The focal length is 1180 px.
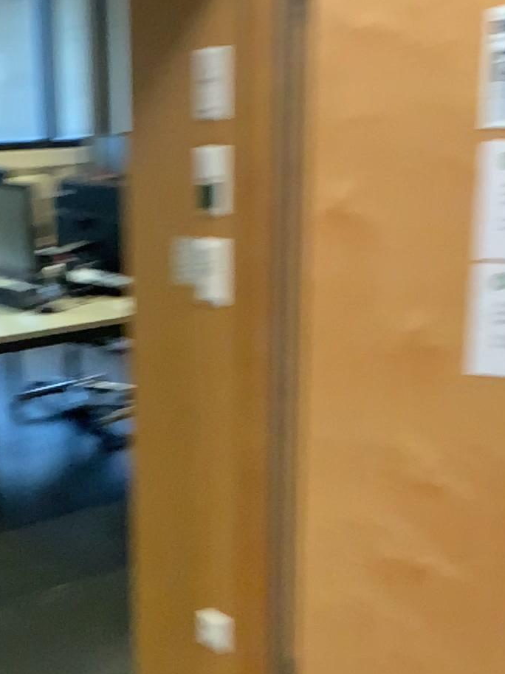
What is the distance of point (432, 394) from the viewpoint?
2.27m

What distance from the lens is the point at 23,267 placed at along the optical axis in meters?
4.55

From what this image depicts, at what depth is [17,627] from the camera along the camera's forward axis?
3.45m

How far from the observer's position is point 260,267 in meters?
2.40

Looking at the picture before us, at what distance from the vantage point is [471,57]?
2.13 meters

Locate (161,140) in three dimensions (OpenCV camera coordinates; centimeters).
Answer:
(-20, -43, 263)

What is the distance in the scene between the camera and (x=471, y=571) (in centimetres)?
232

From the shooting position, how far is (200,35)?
8.21 feet

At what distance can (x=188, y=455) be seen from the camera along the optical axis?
2.73 m

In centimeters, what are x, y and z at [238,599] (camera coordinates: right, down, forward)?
(-3, 59, 264)

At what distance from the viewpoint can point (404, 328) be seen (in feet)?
7.42

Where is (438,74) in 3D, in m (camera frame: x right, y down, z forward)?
(0.33, -0.46, 2.15)

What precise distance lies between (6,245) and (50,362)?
48 centimetres
